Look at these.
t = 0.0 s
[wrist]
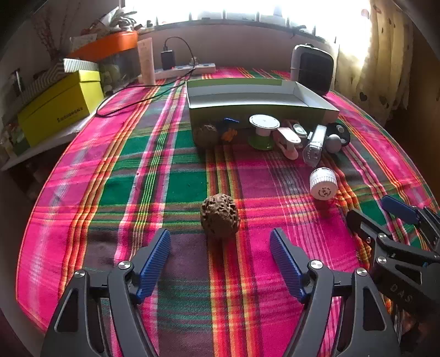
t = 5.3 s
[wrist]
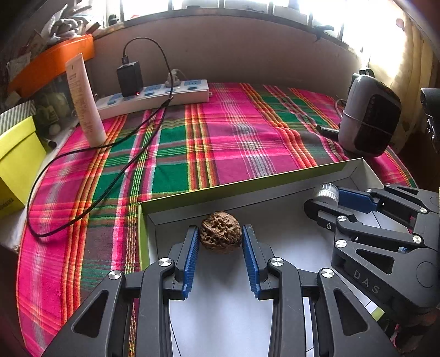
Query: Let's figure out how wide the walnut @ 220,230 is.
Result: 0.029 m
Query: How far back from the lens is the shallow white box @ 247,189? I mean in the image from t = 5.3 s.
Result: 0.133 m
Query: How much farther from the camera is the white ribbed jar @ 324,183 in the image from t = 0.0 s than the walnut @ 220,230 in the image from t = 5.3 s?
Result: 0.020 m
